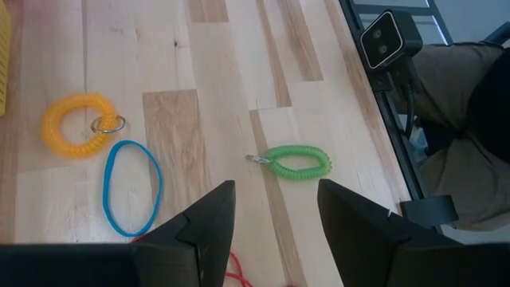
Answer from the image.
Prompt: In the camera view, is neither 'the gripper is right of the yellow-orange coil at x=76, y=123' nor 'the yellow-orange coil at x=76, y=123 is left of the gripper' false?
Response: yes

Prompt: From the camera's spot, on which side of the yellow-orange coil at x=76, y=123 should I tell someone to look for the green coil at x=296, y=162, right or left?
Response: right

